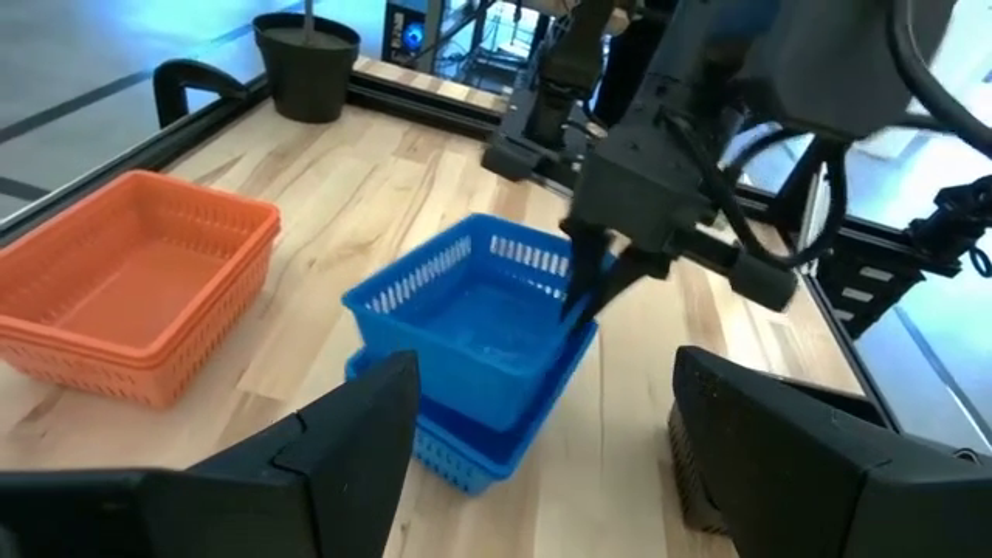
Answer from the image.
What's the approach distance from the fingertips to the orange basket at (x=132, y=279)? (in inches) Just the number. 9.7
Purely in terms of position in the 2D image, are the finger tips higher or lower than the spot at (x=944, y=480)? higher
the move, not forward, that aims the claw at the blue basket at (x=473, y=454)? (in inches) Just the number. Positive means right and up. [-1.0, -4.9]
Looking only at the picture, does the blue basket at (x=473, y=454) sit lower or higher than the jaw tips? lower
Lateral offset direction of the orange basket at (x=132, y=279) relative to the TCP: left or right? left
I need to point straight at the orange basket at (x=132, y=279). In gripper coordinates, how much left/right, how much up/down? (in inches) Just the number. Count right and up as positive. [-11.0, -2.6]
